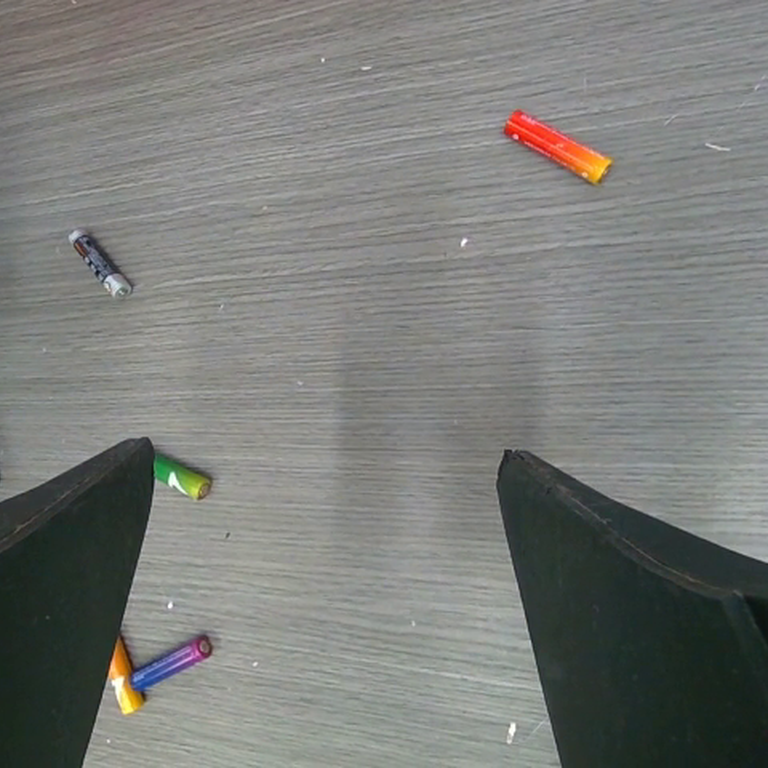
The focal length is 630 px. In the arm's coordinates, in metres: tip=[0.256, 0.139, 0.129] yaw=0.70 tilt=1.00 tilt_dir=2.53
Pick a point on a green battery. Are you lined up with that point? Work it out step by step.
Green battery: pixel (170, 472)
Where the gripper would land if lowered vertically: (431, 447)
Gap right in the picture: about -0.118 m
Gap up in the picture: about -0.013 m
Picture right, in the arm's axes = (cos(yaw), sin(yaw)) = (cos(0.70), sin(0.70)) = (0.765, 0.644)
Picture up, in the arm's axes = (-sin(yaw), cos(yaw)) = (-0.644, 0.765)
Move = gap right * picture right + gap up * picture up = -0.118 * (0.765, 0.644) + (-0.013) * (-0.644, 0.765) = (-0.082, -0.086) m
New position = tip + move = (0.256, 0.139) + (-0.082, -0.086) = (0.174, 0.053) m
Distance to move = sqrt((-0.082)^2 + (-0.086)^2) = 0.119 m
Lined up (within 0.02 m)? 0.119 >= 0.02, so no
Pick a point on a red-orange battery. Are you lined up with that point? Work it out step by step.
Red-orange battery: pixel (583, 160)
Where the gripper would land if lowered vertically: (431, 447)
Gap right in the picture: about 0.060 m
Gap up in the picture: about 0.107 m
Picture right, in the arm's axes = (cos(yaw), sin(yaw)) = (cos(0.70), sin(0.70)) = (0.765, 0.644)
Picture up, in the arm's axes = (-sin(yaw), cos(yaw)) = (-0.644, 0.765)
Move = gap right * picture right + gap up * picture up = 0.060 * (0.765, 0.644) + 0.107 * (-0.644, 0.765) = (-0.023, 0.120) m
New position = tip + move = (0.256, 0.139) + (-0.023, 0.120) = (0.233, 0.259) m
Distance to move = sqrt((-0.023)^2 + 0.120^2) = 0.122 m
Lined up (within 0.02 m)? 0.122 >= 0.02, so no
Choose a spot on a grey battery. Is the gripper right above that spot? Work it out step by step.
Grey battery: pixel (117, 287)
Where the gripper would land if lowered vertically: (431, 447)
Gap right in the picture: about -0.148 m
Gap up in the picture: about 0.074 m
Picture right, in the arm's axes = (cos(yaw), sin(yaw)) = (cos(0.70), sin(0.70)) = (0.765, 0.644)
Picture up, in the arm's axes = (-sin(yaw), cos(yaw)) = (-0.644, 0.765)
Move = gap right * picture right + gap up * picture up = -0.148 * (0.765, 0.644) + 0.074 * (-0.644, 0.765) = (-0.161, -0.039) m
New position = tip + move = (0.256, 0.139) + (-0.161, -0.039) = (0.095, 0.100) m
Distance to move = sqrt((-0.161)^2 + (-0.039)^2) = 0.166 m
Lined up (within 0.02 m)? 0.166 >= 0.02, so no
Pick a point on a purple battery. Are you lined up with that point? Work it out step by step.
Purple battery: pixel (196, 652)
Where the gripper would land if lowered vertically: (431, 447)
Gap right in the picture: about -0.104 m
Gap up in the picture: about -0.093 m
Picture right, in the arm's axes = (cos(yaw), sin(yaw)) = (cos(0.70), sin(0.70)) = (0.765, 0.644)
Picture up, in the arm's axes = (-sin(yaw), cos(yaw)) = (-0.644, 0.765)
Move = gap right * picture right + gap up * picture up = -0.104 * (0.765, 0.644) + (-0.093) * (-0.644, 0.765) = (-0.020, -0.138) m
New position = tip + move = (0.256, 0.139) + (-0.020, -0.138) = (0.236, 0.001) m
Distance to move = sqrt((-0.020)^2 + (-0.138)^2) = 0.139 m
Lined up (within 0.02 m)? 0.139 >= 0.02, so no
